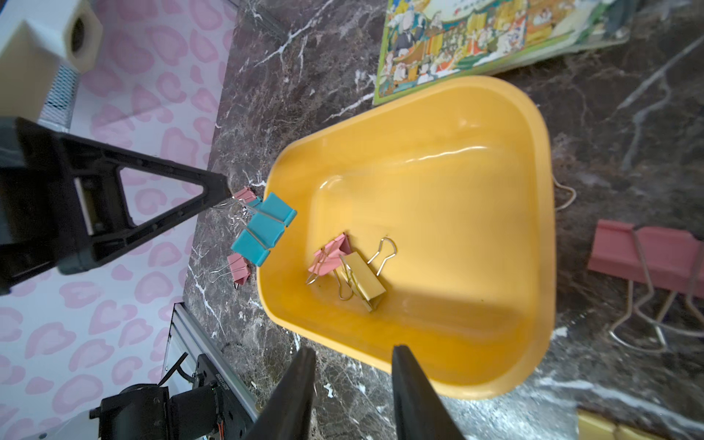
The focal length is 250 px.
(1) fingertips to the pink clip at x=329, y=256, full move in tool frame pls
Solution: Left by 0.021 m; down by 0.055 m; forward by 0.147 m.
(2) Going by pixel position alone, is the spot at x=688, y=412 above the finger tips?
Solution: No.
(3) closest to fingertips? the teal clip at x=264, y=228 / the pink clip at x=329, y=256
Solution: The teal clip.
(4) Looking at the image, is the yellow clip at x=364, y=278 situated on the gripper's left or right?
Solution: Right.
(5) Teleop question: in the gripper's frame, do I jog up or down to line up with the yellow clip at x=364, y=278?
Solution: Down.
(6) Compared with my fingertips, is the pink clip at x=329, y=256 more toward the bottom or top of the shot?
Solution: Top.
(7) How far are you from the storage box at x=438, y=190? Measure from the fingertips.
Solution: Approx. 0.153 m.
